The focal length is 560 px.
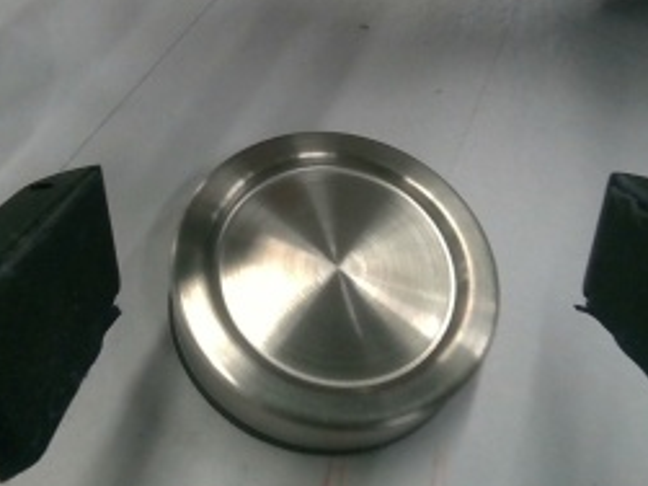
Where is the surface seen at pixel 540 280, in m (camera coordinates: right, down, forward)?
(0.058, 0.010, 0.151)

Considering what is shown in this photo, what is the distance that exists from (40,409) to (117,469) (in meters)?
0.04

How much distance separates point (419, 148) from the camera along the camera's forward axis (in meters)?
0.17

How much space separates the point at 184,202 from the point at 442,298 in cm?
7.0

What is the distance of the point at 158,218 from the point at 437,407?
81 mm

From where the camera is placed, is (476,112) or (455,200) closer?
(455,200)

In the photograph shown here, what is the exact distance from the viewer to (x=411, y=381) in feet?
0.37

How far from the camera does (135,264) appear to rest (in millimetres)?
134

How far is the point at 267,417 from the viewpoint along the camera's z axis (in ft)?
0.36

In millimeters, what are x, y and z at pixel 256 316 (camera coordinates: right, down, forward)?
(-13, 15, 113)

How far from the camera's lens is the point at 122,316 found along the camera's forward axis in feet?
0.42

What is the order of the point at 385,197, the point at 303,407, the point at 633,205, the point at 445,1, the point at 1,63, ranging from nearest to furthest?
1. the point at 633,205
2. the point at 303,407
3. the point at 385,197
4. the point at 1,63
5. the point at 445,1

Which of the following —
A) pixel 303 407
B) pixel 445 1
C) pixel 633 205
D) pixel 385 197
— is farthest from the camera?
pixel 445 1

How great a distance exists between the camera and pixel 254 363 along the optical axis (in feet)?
0.35

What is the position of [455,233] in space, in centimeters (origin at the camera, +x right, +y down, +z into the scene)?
(3.0, -0.2, 13.0)

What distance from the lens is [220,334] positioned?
0.11m

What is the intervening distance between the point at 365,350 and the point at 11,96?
0.393ft

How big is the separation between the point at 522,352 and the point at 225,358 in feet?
0.25

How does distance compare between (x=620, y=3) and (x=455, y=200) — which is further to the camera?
(x=620, y=3)

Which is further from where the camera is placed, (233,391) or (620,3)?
(620,3)

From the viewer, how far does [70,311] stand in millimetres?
81

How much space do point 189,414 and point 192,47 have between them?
112mm

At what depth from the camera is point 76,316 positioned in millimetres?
83
